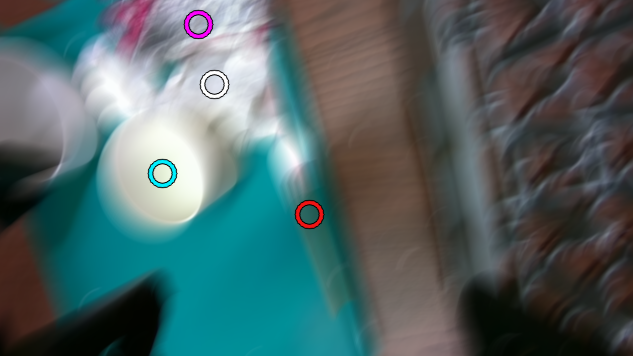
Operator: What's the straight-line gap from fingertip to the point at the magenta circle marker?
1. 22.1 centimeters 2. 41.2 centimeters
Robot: 1.
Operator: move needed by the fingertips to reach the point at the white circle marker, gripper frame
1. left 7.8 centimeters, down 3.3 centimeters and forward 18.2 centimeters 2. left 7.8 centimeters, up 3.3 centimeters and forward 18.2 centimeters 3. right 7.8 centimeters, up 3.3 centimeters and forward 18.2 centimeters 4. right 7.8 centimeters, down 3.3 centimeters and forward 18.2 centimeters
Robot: 2.
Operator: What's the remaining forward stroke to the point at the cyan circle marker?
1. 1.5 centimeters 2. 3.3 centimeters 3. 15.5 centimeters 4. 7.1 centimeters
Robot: 3.
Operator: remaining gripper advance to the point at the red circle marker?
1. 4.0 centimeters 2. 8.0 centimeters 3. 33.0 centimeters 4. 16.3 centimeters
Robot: 4.
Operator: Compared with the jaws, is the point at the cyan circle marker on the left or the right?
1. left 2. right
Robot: 1.
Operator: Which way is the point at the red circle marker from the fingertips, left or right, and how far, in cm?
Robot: left 0.5 centimeters
